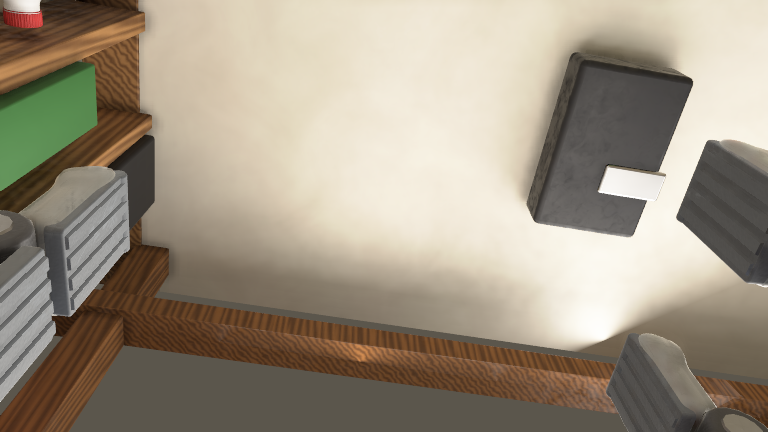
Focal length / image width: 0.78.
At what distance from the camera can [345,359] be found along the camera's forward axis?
1925 millimetres

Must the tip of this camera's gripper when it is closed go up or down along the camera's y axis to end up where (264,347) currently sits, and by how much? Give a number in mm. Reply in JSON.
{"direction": "down", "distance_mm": 410}

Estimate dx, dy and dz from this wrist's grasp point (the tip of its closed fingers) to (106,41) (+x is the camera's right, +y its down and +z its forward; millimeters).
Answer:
(-758, -481, 1488)

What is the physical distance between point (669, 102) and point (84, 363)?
1.850 m

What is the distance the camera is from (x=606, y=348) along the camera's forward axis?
2418mm

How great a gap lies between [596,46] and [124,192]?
1978 mm

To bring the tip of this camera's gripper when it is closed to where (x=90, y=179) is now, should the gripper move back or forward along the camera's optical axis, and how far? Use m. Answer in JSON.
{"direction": "back", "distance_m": 0.019}

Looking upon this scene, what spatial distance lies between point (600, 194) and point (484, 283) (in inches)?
22.49

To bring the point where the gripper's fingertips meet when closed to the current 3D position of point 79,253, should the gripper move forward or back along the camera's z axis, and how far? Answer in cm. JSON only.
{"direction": "back", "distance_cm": 2.9}

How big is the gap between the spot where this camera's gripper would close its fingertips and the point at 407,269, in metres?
2.133

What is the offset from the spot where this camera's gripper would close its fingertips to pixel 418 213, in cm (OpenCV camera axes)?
(12.1, -1.6, 201.8)

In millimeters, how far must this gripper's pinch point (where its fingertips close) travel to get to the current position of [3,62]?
1341

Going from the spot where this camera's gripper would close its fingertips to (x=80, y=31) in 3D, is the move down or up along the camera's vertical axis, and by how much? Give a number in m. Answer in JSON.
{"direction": "up", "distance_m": 0.475}

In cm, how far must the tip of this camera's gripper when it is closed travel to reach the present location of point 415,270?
213.6

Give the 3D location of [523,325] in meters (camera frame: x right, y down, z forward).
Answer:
(0.551, 0.432, 2.375)

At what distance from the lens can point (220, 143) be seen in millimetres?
2058

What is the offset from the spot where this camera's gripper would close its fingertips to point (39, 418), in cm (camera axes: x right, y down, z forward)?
(-84.6, 48.8, 132.4)

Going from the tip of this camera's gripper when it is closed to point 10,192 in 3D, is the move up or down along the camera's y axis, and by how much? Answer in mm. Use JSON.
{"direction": "up", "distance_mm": 62}

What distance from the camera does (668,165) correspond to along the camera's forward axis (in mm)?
2070

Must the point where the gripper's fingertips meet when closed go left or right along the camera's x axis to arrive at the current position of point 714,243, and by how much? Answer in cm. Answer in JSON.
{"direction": "right", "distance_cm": 6.7}
